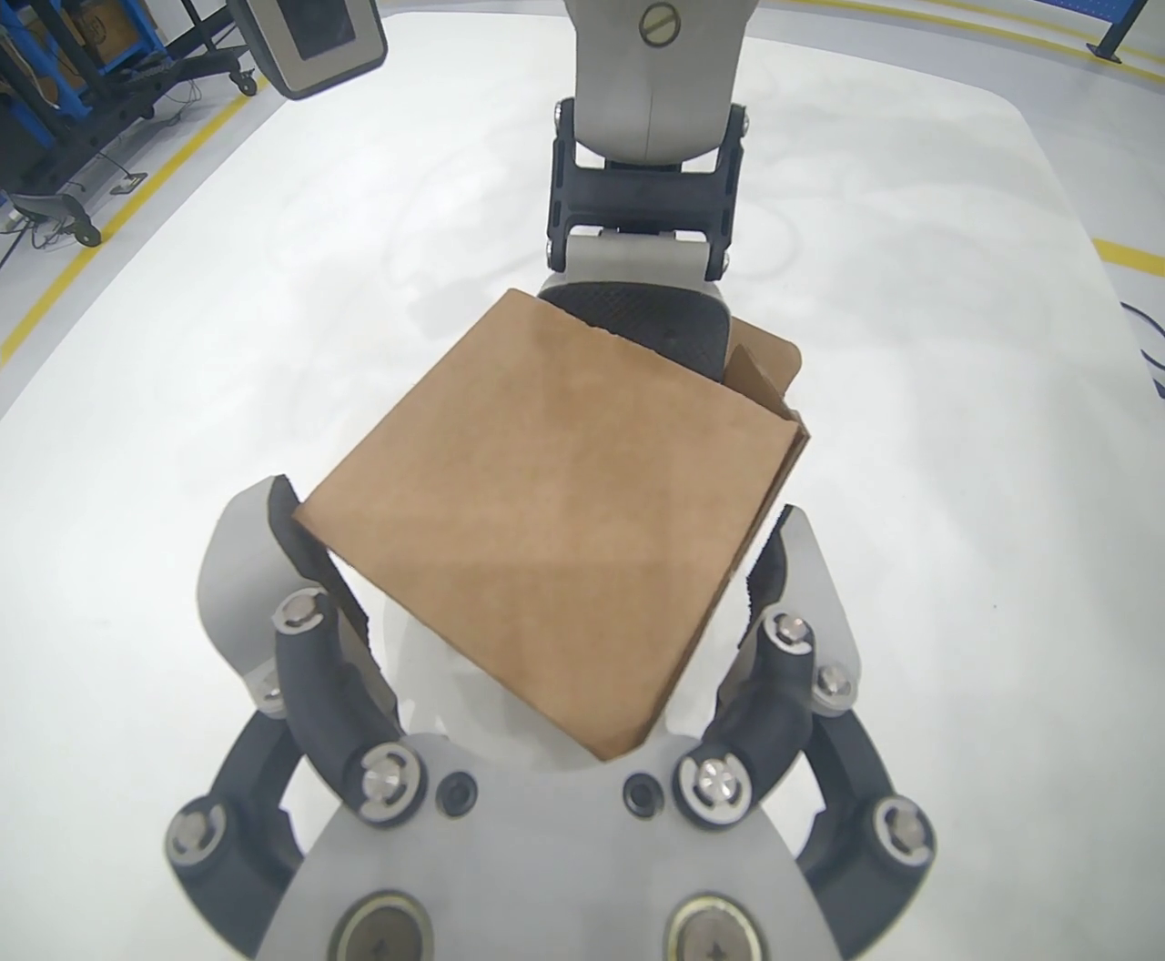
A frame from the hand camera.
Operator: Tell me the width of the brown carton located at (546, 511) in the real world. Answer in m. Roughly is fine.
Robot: 0.08m
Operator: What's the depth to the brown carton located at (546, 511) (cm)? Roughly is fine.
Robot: 9cm
